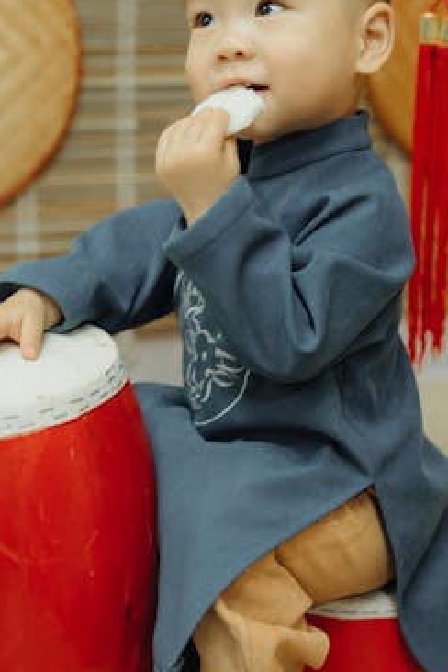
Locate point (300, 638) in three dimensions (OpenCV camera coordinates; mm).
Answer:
(57, 225, 993)

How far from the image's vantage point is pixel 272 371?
943mm

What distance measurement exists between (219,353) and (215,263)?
0.16 metres

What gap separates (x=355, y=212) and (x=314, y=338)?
0.12m

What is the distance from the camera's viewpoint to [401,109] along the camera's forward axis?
1.78 metres

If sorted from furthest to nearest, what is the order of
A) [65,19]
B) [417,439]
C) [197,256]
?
1. [65,19]
2. [417,439]
3. [197,256]

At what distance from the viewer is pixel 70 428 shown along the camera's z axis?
2.98ft

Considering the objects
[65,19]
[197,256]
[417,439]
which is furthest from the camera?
[65,19]

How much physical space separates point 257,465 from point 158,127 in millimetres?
826

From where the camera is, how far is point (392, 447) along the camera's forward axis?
3.40 ft

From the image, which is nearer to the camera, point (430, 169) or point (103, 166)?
point (430, 169)

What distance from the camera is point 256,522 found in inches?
38.2

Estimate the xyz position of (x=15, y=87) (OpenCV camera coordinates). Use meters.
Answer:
(-0.26, -0.31, 1.63)

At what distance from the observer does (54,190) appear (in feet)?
5.63

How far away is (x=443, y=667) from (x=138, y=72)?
925 mm

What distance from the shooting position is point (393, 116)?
5.84ft

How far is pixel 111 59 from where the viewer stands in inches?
66.4

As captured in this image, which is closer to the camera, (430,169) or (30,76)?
(430,169)

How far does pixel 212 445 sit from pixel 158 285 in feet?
0.60

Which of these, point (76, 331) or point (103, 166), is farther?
point (103, 166)

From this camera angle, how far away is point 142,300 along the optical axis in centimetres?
115

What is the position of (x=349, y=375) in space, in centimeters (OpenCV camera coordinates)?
(10, 3, 103)

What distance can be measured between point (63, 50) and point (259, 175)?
67 centimetres
